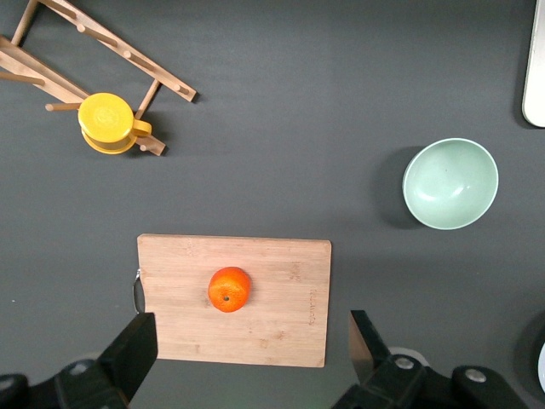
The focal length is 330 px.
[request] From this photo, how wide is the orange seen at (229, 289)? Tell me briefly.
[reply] The orange seen at (229, 289) is approximately 6.9 centimetres in width.
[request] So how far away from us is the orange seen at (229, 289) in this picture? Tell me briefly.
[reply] The orange seen at (229, 289) is at a depth of 51.7 centimetres.
